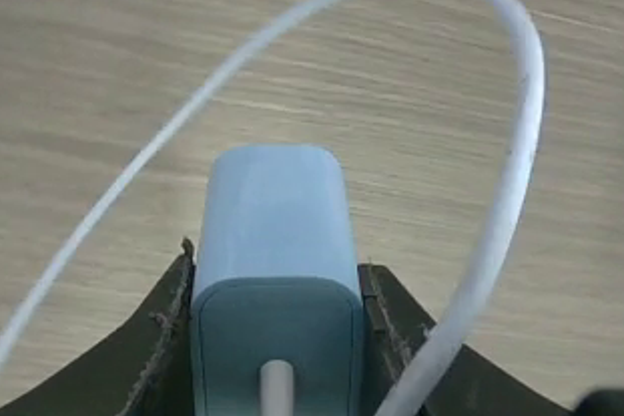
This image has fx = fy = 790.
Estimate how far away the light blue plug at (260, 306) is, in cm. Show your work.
Actual span ≈ 2.5 cm
Edges: (193, 306), (362, 306)
Span in pixels = 362 - 193 = 169 px
Distance = focal length × actual span / span in pixels = 790 × 2.5 / 169 = 11.7 cm
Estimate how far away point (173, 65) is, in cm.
33.3
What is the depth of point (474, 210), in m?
0.372
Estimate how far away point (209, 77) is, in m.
0.338
